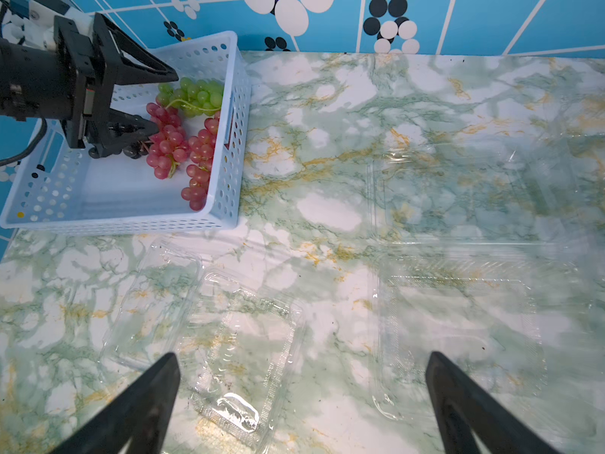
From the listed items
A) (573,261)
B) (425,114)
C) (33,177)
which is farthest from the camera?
(33,177)

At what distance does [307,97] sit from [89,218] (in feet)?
1.307

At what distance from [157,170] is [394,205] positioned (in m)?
0.345

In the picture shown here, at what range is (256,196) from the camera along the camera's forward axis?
35.6 cm

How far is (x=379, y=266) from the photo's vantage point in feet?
0.973

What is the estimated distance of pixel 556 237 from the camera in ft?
0.890

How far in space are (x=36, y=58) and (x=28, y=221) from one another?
0.251m

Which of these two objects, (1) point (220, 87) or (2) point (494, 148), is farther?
(1) point (220, 87)

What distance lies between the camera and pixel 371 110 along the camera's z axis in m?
0.358

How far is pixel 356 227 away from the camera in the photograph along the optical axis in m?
0.315

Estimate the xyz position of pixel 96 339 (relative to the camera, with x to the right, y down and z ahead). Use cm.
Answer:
(-28.6, 14.4, 34.5)

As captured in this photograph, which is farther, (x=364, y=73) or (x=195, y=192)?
(x=364, y=73)

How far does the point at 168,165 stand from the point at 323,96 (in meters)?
0.255

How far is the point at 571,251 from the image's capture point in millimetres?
265

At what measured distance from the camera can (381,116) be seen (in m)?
0.353

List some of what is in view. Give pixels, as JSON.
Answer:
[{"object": "clear containers", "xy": [245, 338]}]

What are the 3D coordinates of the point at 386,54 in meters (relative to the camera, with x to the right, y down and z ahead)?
(0.126, -0.243, 0.382)

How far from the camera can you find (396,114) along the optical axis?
0.349m
